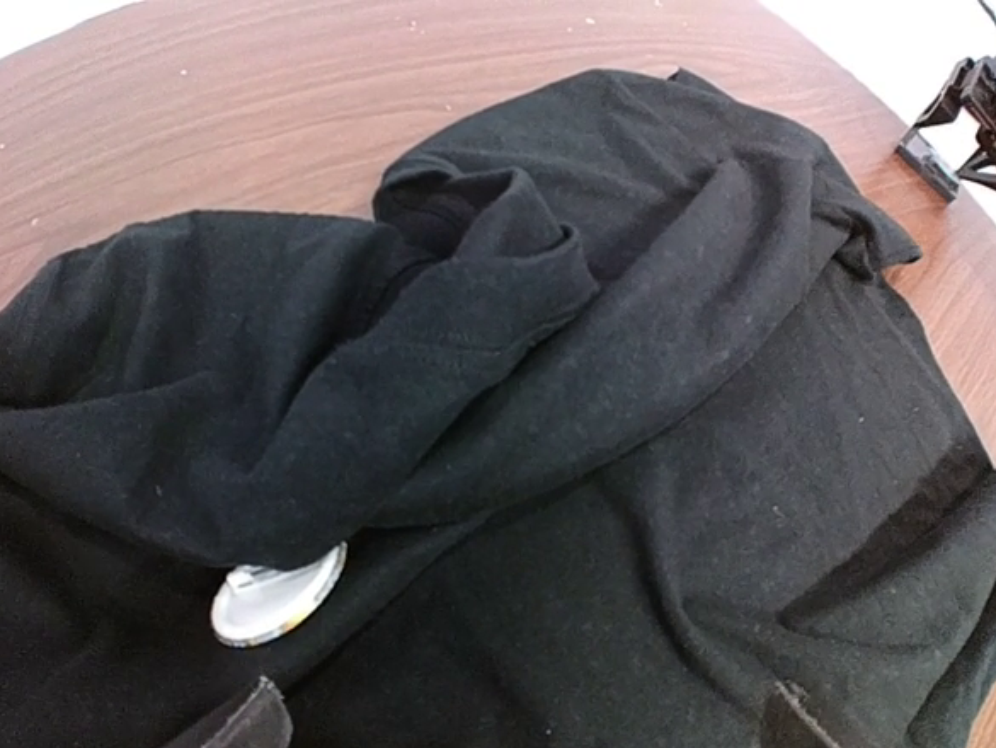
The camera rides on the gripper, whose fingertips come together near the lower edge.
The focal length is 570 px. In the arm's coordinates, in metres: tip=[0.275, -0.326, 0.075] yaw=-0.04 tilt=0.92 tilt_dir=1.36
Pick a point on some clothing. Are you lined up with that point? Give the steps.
Clothing: at (615, 409)
Going straight down, the gripper lands at: (475, 714)
Error right in the image ≈ 0.036 m
Error up in the image ≈ 0.085 m
Image right, in the arm's axes = (cos(yaw), sin(yaw)) = (cos(-0.04), sin(-0.04)) = (0.999, -0.040)
Image up, in the arm's axes = (-sin(yaw), cos(yaw)) = (0.040, 0.999)
Move = error right × image right + error up × image up = 0.036 × (0.999, -0.040) + 0.085 × (0.040, 0.999) = (0.039, 0.083) m
Goal = tip + move = (0.275, -0.326) + (0.039, 0.083) = (0.314, -0.243) m
Length of the move = √(0.039² + 0.083²) = 0.092 m
Lined up (within 0.02 m)? 0.092 ≥ 0.02, so no
